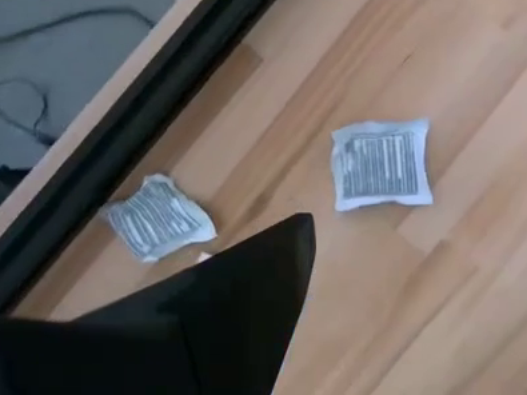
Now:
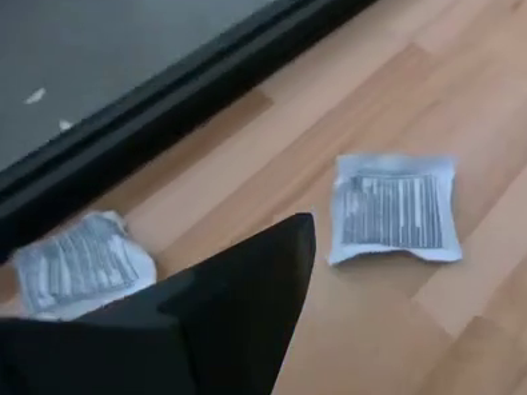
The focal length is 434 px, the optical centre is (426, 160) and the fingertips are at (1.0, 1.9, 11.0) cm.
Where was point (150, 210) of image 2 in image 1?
[188, 165]
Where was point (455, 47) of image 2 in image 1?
out of view
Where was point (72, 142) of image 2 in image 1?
[106, 128]
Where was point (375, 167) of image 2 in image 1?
[363, 131]
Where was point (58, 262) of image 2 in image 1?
[138, 219]
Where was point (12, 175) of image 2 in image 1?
[74, 162]
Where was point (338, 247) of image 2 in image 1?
[341, 199]
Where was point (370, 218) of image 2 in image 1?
[363, 174]
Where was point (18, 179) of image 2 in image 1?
[79, 164]
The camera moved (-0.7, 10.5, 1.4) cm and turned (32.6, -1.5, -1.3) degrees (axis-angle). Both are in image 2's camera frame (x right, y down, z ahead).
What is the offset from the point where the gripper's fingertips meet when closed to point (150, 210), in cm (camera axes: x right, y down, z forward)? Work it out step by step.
In image 1: (188, 165)
Lens distortion: small
Corrected for the turn = (188, 165) rotated by (-32.6, 1.5, 1.3) degrees = (156, 435)
Disparity in y = 435 - 210 = 225 px
Pixels from centre = 435 - 160 = 275 px
Depth = (focal length × move down - pixels from centre × move ahead) / disparity = (434 × 10.5 - 275 × 1.4) / 225 = (4557 - 385) / 225 = 4172 / 225 = 18.5 cm
Right of the camera ≈ -11.9 cm
Down from the camera ≈ 2.2 cm
Offset = (right, down, depth) - fingertips = (-11.9, 2.2, 18.5) - (1.0, 1.9, 11.0) = (-12.9, 0.3, 7.5) cm
Would closing now pinch that exact spot? no
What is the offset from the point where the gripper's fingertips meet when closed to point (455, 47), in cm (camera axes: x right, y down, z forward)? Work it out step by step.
In image 1: out of view, so can't triangulate
Depth by eye ≈ 23.2 cm
Right of the camera = (x - centre x) × depth / focal length = (455 - 426) × 23.2 / 434 = 1.6 cm
Down from the camera = (y - centre y) × depth / focal length = (47 - 160) × 23.2 / 434 = -6.0 cm
Offset = (right, down, depth) - fingertips = (1.6, -6.0, 23.2) - (1.0, 1.9, 11.0) = (0.6, -7.9, 12.2) cm
Would closing now pinch that exact spot? no
